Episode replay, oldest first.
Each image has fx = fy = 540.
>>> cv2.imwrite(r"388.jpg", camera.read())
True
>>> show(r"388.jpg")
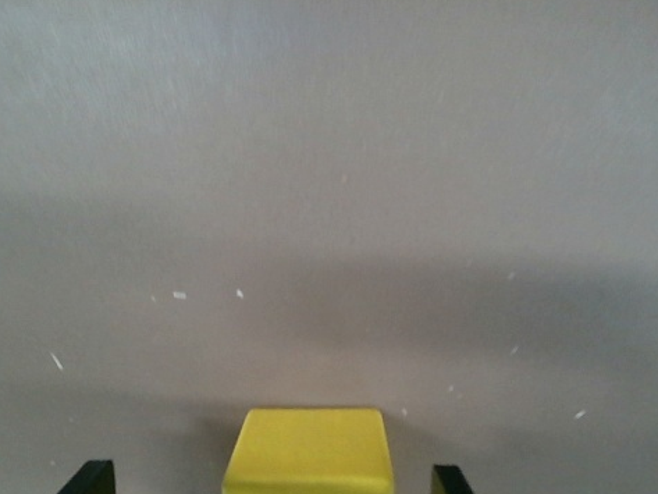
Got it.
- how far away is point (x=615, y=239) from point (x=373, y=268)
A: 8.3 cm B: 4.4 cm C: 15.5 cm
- A
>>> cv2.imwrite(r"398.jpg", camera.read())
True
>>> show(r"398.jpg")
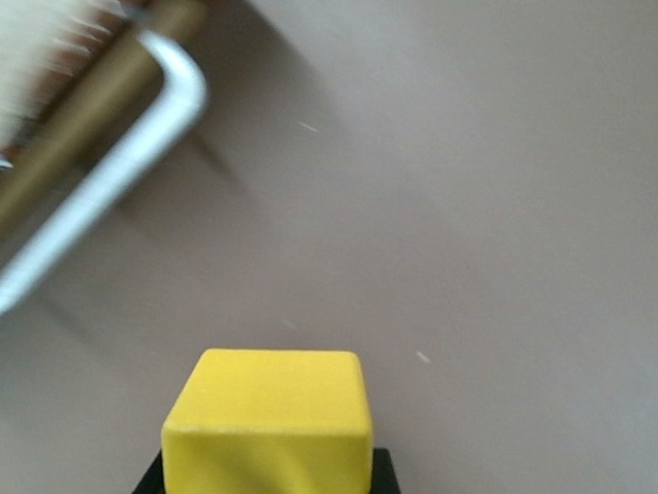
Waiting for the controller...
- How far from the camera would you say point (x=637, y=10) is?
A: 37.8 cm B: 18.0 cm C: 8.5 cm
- A
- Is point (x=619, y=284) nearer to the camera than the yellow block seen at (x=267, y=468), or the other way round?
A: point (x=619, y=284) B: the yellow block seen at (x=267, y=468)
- B
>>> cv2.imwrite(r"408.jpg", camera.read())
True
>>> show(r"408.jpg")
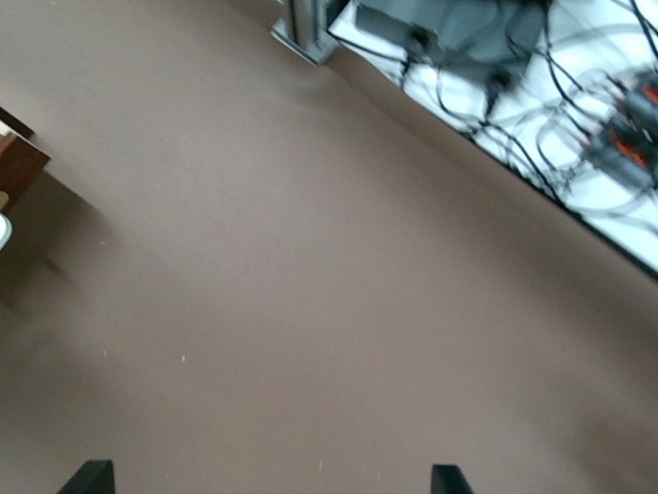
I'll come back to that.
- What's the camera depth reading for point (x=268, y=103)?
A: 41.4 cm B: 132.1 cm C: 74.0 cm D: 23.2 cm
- C
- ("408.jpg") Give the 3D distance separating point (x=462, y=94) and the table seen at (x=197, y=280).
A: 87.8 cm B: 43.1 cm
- B
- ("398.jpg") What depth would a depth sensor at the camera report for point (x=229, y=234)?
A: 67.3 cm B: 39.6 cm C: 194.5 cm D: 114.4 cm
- B
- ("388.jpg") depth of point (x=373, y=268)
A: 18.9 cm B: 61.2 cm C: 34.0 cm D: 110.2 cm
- A
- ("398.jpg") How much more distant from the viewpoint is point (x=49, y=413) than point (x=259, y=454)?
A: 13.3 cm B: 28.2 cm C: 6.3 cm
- B
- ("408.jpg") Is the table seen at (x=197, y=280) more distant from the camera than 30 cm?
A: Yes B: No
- A
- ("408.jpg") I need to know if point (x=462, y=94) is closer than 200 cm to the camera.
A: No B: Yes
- B
